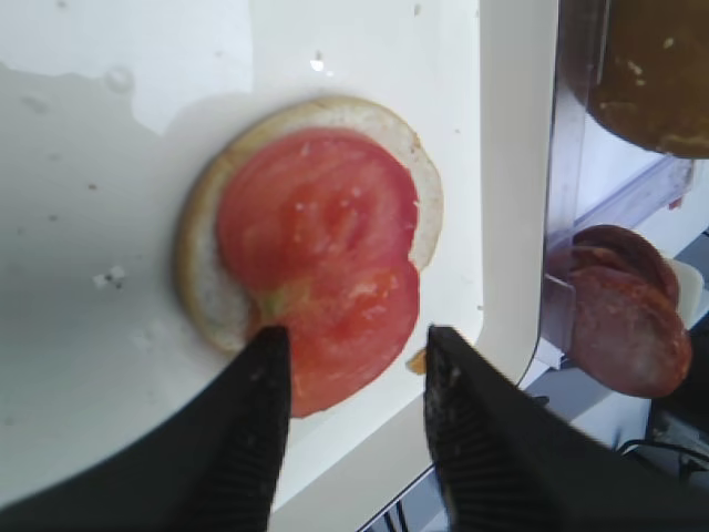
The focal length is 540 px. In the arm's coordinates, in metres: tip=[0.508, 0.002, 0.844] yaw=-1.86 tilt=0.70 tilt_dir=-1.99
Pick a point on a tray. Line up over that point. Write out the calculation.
Tray: at (515, 166)
Where the gripper would land: (285, 309)
Offset right in the picture: about 0.106 m
Offset up in the picture: about 0.014 m
Picture right, in the arm's axes = (cos(yaw), sin(yaw)) = (cos(-1.86), sin(-1.86)) = (-0.285, -0.958)
Picture up, in the arm's axes = (-sin(yaw), cos(yaw)) = (0.958, -0.285)
Move = offset right * picture right + offset up * picture up = 0.106 * (-0.285, -0.958) + 0.014 * (0.958, -0.285) = (-0.017, -0.106) m
Goal = tip + move = (0.508, 0.002) + (-0.017, -0.106) = (0.491, -0.104) m
Length of the move = sqrt((-0.017)^2 + (-0.106)^2) = 0.107 m
Lined up before the move (within 0.02 m)? 0.107 >= 0.02, so no
